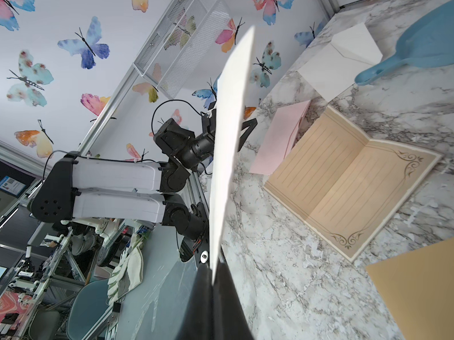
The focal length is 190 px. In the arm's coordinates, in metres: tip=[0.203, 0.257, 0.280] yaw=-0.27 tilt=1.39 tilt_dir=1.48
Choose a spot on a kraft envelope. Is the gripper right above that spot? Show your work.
Kraft envelope: at (430, 288)
Spot straight below the gripper: below the picture
Offset right in the picture ≈ 0.080 m
Offset up in the picture ≈ 0.043 m
Picture right, in the arm's axes = (cos(yaw), sin(yaw)) = (cos(-0.27), sin(-0.27)) = (0.964, -0.267)
Picture up, in the arm's axes = (-sin(yaw), cos(yaw)) = (0.267, 0.964)
Move = offset right × picture right + offset up × picture up = 0.080 × (0.964, -0.267) + 0.043 × (0.267, 0.964) = (0.089, 0.020) m
New position = tip + move = (0.203, 0.257) + (0.089, 0.020) = (0.292, 0.277) m
Distance to move = √(0.089² + 0.020²) = 0.091 m
Lined up (within 0.02 m)? 0.091 ≥ 0.02, so no
